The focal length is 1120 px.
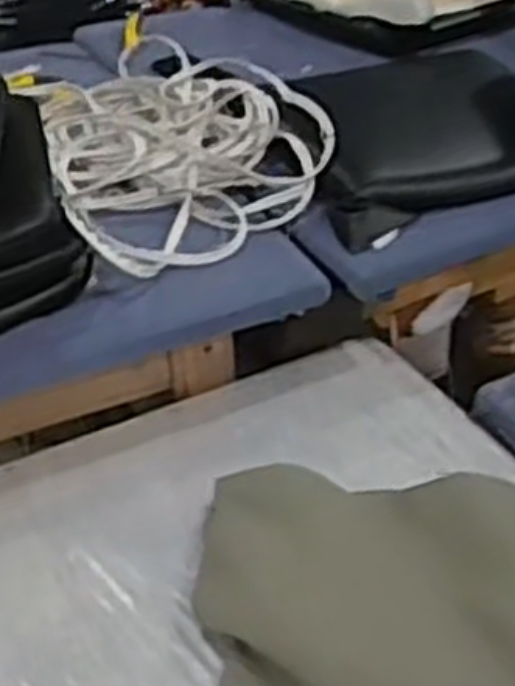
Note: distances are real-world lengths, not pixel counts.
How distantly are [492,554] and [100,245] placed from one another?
59.0 cm

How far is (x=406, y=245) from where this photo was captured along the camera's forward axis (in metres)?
1.486

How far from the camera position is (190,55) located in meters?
1.863

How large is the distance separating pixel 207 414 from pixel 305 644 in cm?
40.9

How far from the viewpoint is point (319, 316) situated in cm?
242.4

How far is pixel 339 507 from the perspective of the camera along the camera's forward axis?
3.981 feet

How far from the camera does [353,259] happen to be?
1.451 m

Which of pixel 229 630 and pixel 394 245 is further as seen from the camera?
pixel 394 245

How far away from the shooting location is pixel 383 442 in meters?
1.349

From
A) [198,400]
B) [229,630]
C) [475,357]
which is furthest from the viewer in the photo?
[475,357]

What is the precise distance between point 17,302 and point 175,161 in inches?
15.42

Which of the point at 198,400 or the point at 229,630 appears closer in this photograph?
the point at 229,630

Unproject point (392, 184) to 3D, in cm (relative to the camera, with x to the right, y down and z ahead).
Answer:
(18.4, -21.6, 150.2)

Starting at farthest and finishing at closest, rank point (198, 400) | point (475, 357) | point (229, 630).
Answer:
1. point (475, 357)
2. point (198, 400)
3. point (229, 630)

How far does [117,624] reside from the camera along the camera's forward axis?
45.45 inches

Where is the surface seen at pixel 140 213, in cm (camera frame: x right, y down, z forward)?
(-15.6, -17.5, 151.1)

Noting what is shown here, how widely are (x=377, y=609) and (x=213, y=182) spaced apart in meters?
0.697

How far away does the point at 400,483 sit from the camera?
4.259 feet

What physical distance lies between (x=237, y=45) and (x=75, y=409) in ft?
2.671

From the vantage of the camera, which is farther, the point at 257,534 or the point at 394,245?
the point at 394,245

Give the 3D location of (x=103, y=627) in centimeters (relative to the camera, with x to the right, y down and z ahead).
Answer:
(-15.2, 28.2, 115.3)

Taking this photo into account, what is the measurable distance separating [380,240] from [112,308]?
0.372 meters

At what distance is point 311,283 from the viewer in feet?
4.517
